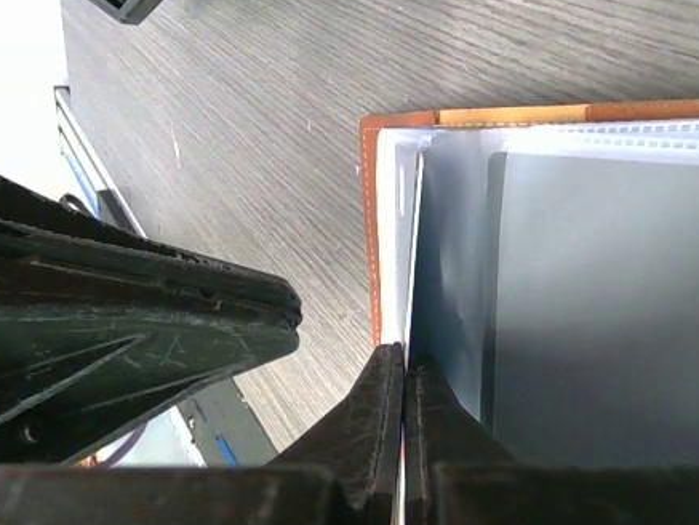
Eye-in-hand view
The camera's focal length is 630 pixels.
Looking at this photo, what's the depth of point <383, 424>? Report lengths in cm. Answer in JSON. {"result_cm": 9.5}
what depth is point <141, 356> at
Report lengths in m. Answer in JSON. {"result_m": 0.161}
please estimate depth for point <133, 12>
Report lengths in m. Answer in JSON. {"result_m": 0.289}
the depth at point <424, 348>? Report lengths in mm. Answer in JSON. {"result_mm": 147}
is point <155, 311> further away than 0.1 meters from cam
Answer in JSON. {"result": true}
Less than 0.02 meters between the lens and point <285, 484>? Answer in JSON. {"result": false}
